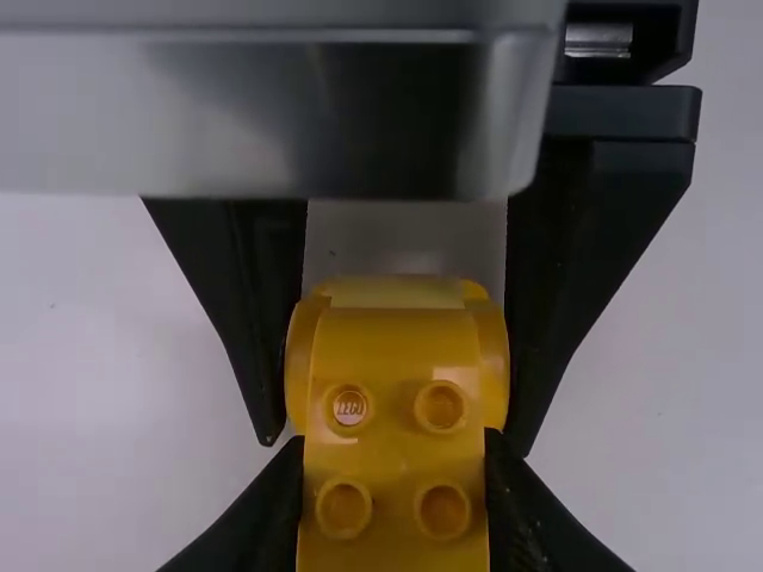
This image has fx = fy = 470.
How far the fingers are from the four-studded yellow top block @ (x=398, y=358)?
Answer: My estimate: 0.9 inches.
